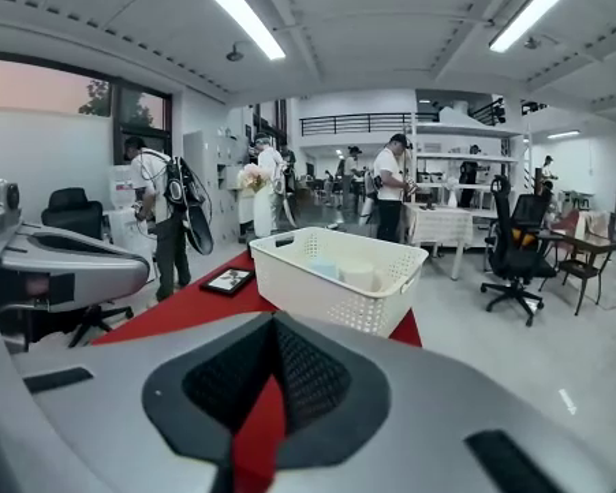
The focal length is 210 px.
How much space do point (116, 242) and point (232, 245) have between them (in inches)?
69.29

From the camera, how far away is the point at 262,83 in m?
2.954

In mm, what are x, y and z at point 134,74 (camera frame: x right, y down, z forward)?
(-2176, -2145, 1498)

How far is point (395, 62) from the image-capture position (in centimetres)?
226.0

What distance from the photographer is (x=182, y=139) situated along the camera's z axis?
8.066 ft

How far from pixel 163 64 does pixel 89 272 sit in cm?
336.6

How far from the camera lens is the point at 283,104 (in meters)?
4.928

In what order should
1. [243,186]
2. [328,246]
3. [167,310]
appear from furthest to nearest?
[243,186] → [328,246] → [167,310]

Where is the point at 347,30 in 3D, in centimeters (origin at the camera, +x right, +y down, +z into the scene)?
(56.5, -244.9, 163.1)

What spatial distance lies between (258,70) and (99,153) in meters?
2.632

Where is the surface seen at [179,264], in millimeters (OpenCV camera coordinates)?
(-1201, 200, 1739)

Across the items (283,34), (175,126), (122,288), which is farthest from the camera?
(175,126)

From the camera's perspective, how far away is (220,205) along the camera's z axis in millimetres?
2963

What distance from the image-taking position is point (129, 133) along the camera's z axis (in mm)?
1847

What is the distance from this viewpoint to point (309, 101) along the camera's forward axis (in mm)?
4979

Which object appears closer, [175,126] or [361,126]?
[175,126]

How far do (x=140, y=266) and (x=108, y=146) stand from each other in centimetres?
301.6

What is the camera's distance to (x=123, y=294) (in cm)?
11.1

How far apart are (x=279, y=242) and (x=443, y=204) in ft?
8.069

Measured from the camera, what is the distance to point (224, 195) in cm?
303.2

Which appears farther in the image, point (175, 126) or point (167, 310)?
point (175, 126)

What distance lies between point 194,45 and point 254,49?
0.796m
